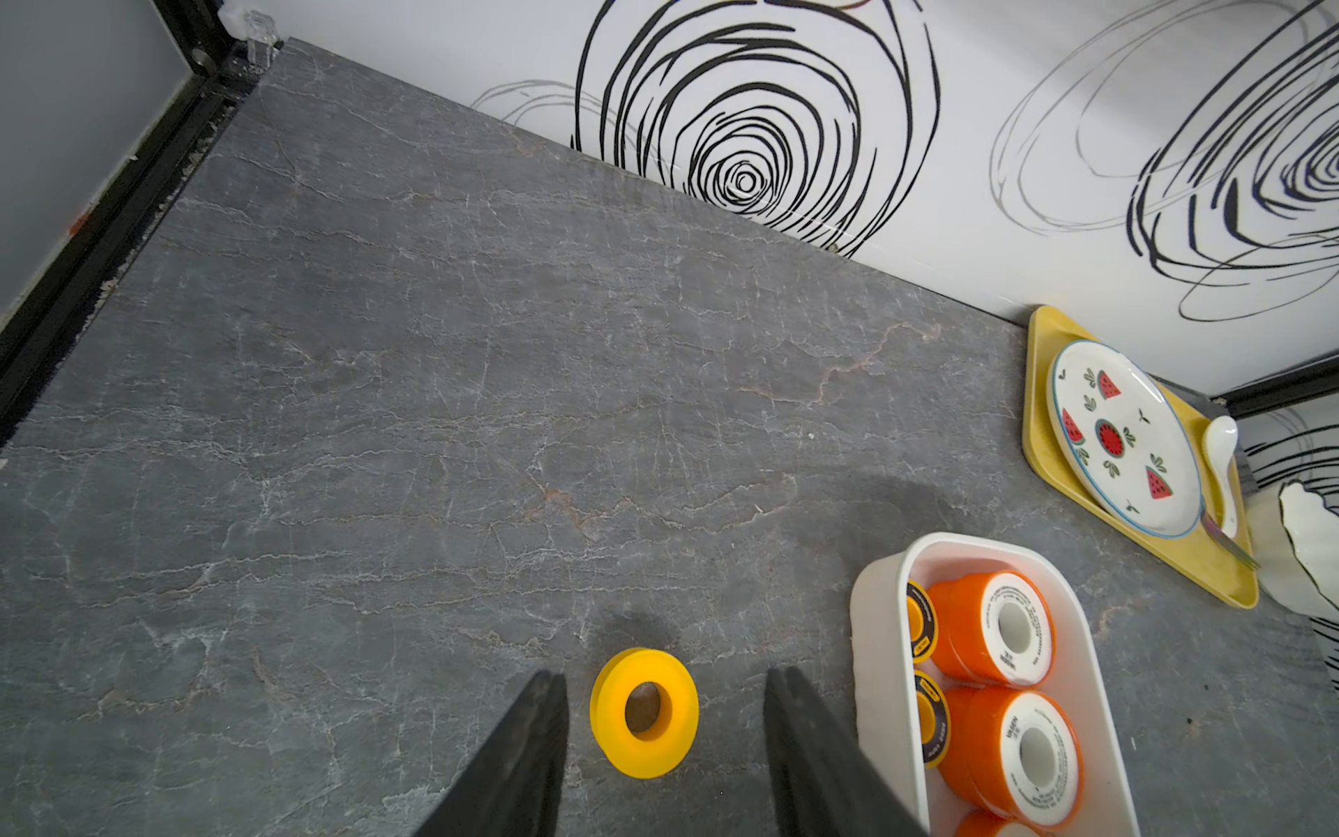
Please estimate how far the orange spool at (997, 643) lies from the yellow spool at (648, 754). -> 24.5 cm
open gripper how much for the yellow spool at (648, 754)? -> 6.1 cm
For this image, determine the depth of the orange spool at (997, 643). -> 31.6 cm
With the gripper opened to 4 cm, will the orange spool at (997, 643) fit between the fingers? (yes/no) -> no
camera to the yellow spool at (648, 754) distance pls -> 24.8 cm
